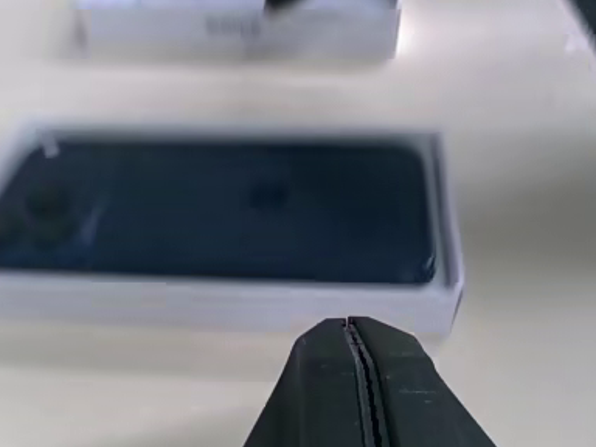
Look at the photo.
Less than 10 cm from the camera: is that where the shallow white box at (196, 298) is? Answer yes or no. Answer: no
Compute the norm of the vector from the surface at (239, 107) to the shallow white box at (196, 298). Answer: 11.4 cm
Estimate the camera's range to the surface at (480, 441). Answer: 6.6 cm
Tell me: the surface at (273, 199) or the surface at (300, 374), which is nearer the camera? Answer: the surface at (300, 374)
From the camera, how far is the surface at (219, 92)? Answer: 28.3 cm
